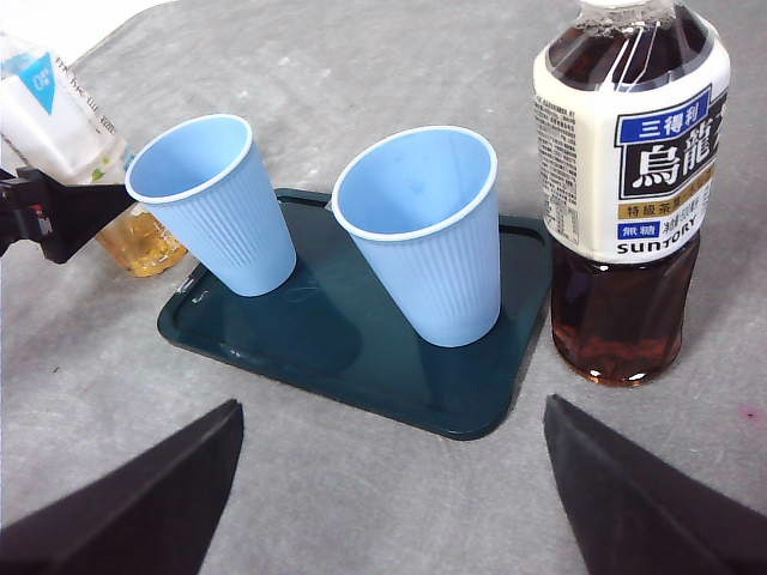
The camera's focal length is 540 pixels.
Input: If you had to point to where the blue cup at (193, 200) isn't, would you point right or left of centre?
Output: Right
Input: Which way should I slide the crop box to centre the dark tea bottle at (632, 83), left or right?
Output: Right
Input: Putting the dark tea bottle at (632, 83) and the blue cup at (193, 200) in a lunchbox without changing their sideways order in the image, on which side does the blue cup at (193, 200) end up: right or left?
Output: Left
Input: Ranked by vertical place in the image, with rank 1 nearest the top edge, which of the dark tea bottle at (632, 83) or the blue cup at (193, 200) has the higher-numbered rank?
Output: The blue cup
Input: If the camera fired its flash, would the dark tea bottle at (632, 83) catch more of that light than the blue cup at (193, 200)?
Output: Yes
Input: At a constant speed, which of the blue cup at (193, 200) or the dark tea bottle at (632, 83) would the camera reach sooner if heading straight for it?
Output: The dark tea bottle
